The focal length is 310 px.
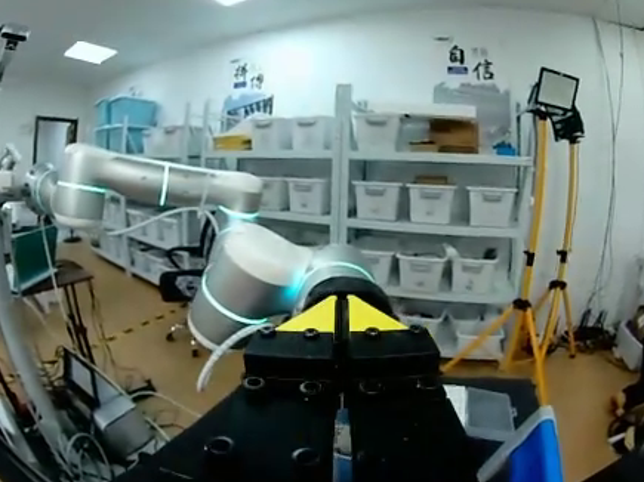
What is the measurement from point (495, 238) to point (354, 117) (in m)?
1.278

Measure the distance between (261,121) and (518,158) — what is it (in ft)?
5.544

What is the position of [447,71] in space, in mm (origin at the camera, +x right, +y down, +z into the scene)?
(933, -1231, 1931)

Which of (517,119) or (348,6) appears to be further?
(348,6)

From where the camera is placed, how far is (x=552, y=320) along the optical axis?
1521 mm

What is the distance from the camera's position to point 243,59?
102.86 inches

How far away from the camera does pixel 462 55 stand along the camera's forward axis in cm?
185.7

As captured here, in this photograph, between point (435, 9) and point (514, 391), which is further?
point (435, 9)

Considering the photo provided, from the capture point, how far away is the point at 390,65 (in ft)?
6.874

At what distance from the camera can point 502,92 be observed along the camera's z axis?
1.802m

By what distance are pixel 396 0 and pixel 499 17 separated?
0.854 m

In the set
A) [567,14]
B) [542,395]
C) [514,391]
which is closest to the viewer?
[514,391]

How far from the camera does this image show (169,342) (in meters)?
2.053

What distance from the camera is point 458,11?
1.774 m

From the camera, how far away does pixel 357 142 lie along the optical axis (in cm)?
180.7

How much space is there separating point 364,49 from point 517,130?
1.359 meters

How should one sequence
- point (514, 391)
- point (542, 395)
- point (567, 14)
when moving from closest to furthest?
point (514, 391) → point (542, 395) → point (567, 14)

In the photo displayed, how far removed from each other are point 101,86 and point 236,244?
5.626 m

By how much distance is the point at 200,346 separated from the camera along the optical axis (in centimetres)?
206.3

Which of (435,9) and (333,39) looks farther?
(333,39)

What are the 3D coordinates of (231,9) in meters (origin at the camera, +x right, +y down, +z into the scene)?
(-0.838, -1.950, 2.079)

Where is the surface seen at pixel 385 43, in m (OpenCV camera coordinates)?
(0.492, -1.540, 2.067)

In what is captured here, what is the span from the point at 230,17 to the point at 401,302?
2819mm
